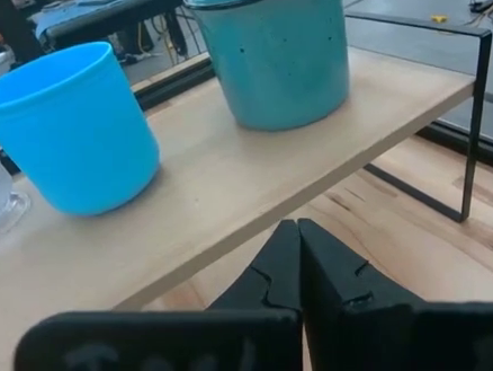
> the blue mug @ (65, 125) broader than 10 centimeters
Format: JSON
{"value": false}
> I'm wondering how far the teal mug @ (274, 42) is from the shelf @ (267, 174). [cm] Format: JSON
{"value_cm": 8.2}
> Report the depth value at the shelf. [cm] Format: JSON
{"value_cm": 23.5}
